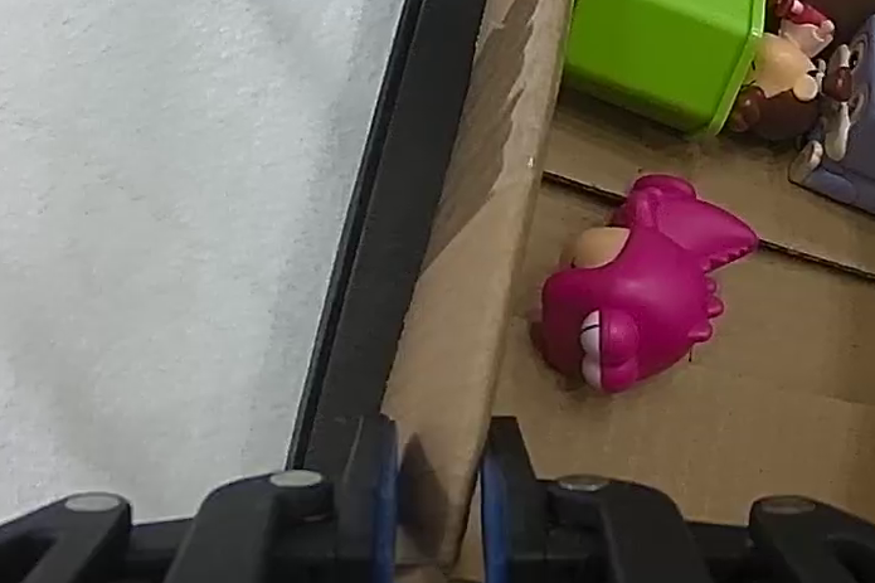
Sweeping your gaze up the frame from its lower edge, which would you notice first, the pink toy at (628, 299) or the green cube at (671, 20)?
the pink toy

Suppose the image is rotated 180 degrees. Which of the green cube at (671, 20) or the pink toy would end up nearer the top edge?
the pink toy

